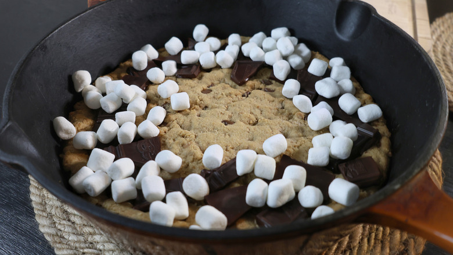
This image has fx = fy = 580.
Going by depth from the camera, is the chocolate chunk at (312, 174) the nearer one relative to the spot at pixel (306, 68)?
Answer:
yes
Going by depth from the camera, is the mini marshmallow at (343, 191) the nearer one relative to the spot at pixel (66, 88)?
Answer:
yes
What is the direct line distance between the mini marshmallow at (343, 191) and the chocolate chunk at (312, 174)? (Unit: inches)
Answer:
About 0.8 in, straight-line.
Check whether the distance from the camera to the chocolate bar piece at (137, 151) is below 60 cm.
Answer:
yes
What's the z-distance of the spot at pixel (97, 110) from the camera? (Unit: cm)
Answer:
About 31.6 cm from the camera.
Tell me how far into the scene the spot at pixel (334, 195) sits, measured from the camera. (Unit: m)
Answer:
0.260 m.
